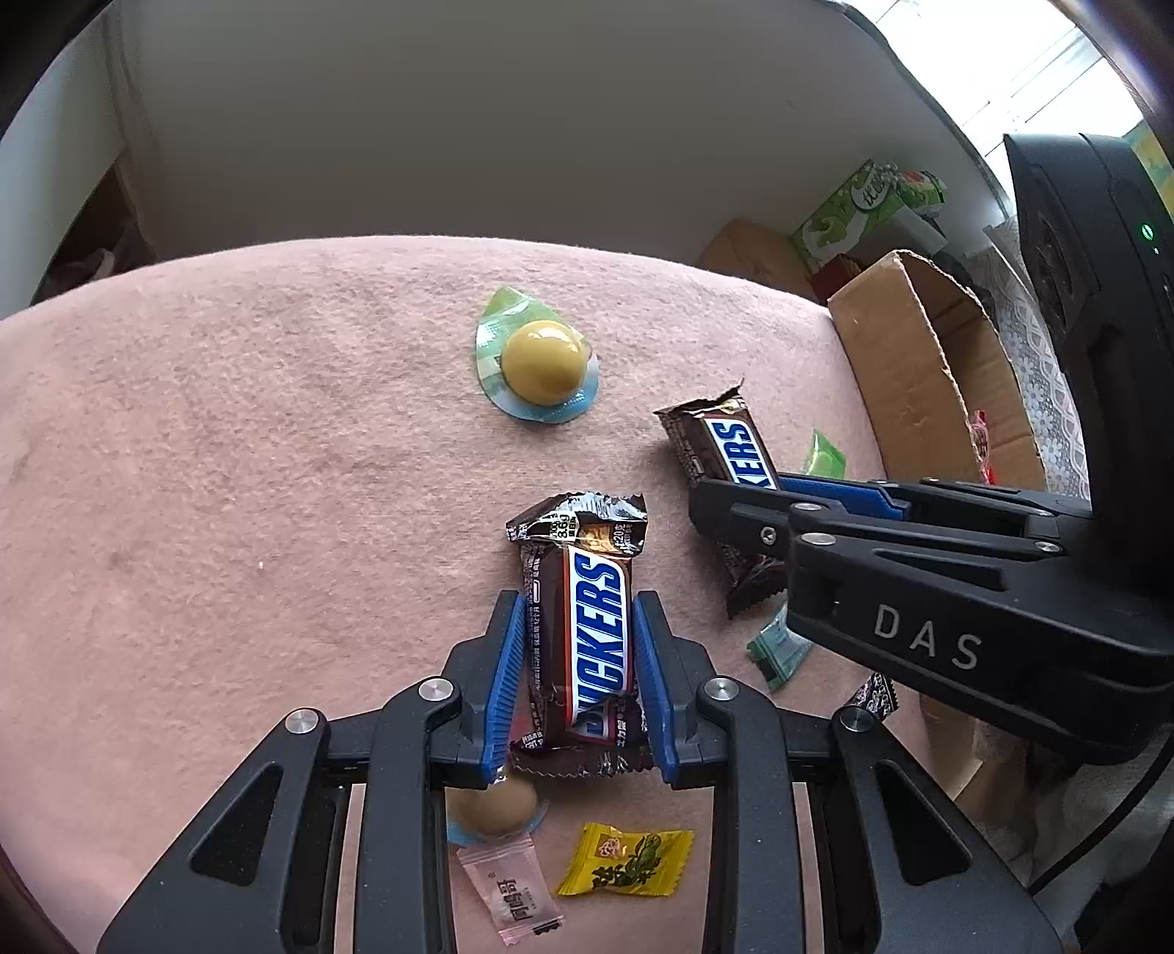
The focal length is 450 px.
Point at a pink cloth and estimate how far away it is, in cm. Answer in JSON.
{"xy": [263, 475], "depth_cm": 11.2}
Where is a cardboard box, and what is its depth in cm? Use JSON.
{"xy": [927, 356], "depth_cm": 16.5}
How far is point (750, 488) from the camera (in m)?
0.12
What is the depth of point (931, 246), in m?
0.55
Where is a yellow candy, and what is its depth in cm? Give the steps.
Position in the image: (544, 356)
Endpoints: (511, 334), (576, 388)
Size in the image = √((576 − 511)² + (388 − 334)²) = 85 px
Physical size ≈ 2.7 cm
Distance = focal length × physical size / size in the image = 450 × 2.7 / 85 = 14.3 cm
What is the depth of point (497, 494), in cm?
13.6
